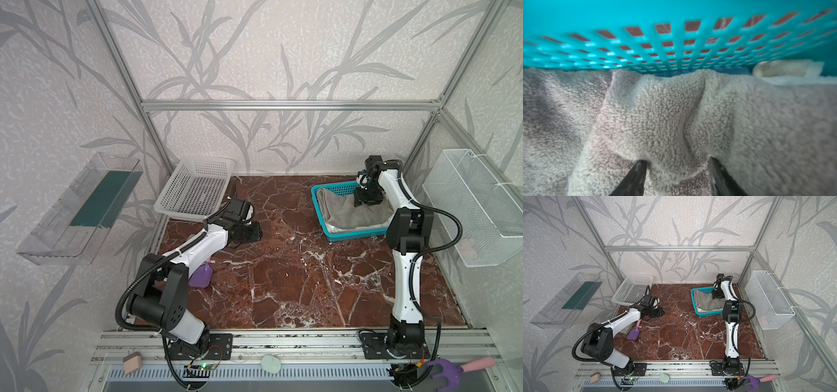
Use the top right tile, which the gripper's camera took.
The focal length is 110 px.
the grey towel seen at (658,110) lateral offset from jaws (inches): left: 0.5
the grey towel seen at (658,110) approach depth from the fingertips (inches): 0.8
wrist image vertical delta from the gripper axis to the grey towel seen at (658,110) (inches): up: 1.4
